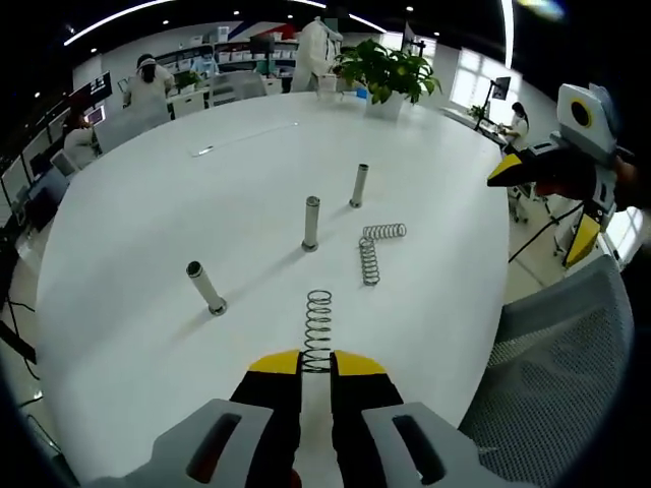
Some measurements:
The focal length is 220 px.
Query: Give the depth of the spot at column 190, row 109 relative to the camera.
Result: Somewhere near 188.5 cm.
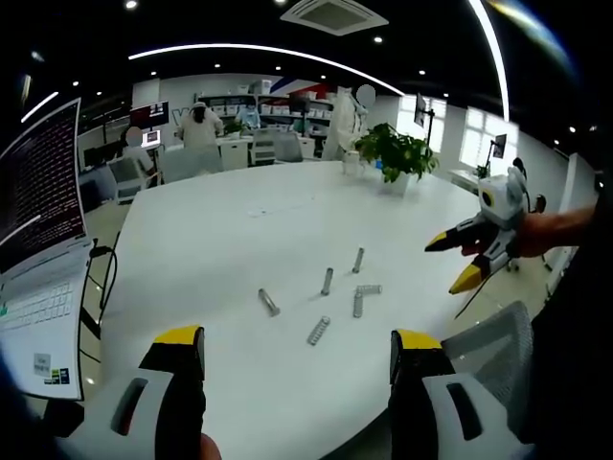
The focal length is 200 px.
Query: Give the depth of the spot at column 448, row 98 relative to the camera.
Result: Somewhere near 340.4 cm.
